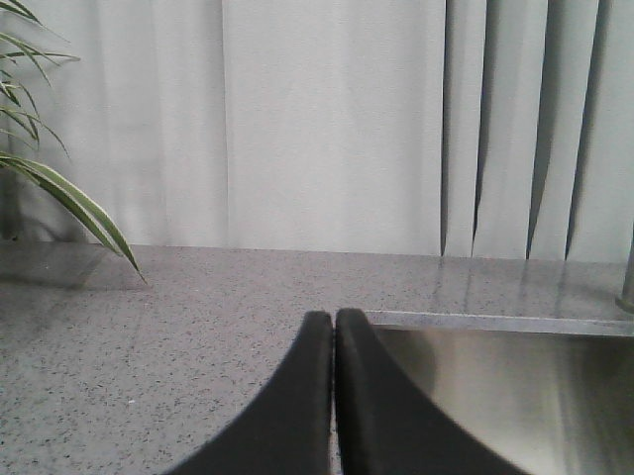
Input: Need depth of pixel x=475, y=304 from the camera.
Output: 48.1 centimeters
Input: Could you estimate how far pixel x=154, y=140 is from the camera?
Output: 60.1 centimeters
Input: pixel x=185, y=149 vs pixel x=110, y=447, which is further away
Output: Pixel x=185, y=149
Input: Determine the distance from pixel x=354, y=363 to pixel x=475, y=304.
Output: 42.3 centimeters
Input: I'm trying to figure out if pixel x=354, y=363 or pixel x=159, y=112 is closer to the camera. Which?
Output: Pixel x=354, y=363
